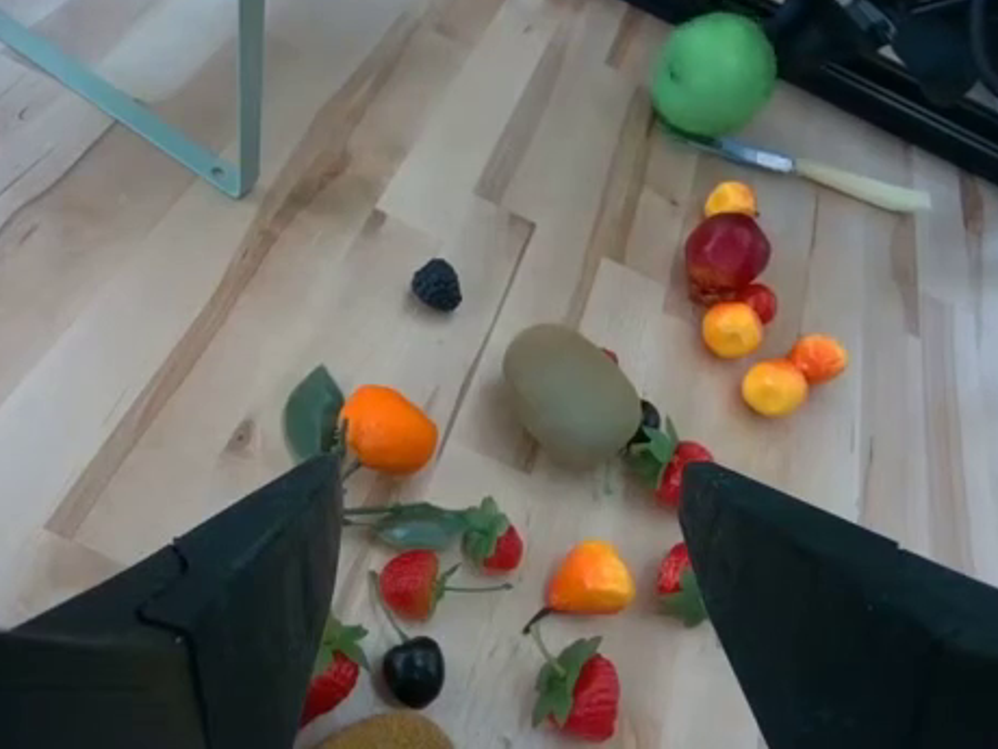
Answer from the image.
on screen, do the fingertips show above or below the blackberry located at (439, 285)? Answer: Below
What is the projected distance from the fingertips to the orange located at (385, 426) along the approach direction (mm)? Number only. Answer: 164
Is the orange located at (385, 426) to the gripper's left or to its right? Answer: left
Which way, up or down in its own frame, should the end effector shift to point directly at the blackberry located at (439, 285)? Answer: down
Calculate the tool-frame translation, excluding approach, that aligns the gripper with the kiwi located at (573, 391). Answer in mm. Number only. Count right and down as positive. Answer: 45, 65
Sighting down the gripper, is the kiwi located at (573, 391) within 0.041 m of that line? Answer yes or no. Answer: No
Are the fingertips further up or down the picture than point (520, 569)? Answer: Up
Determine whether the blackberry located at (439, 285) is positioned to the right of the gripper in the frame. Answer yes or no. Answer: No
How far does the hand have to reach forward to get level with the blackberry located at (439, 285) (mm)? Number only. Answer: 253
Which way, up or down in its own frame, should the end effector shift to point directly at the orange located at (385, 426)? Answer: down
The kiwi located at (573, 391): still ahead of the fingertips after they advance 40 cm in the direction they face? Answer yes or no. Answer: No
